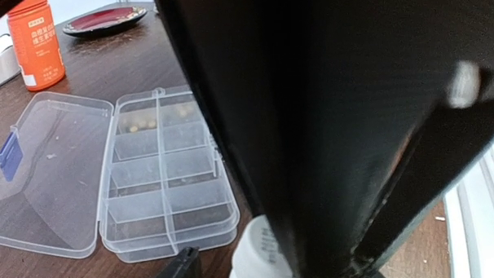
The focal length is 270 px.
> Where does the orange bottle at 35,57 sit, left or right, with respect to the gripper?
left
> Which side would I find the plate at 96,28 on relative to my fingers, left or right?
left
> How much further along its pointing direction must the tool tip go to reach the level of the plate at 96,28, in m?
0.306 metres
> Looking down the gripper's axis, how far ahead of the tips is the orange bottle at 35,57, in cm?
15.3 centimetres
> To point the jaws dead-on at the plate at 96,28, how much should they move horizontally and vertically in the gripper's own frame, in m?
left: 0.264 metres, then up: 0.068 metres
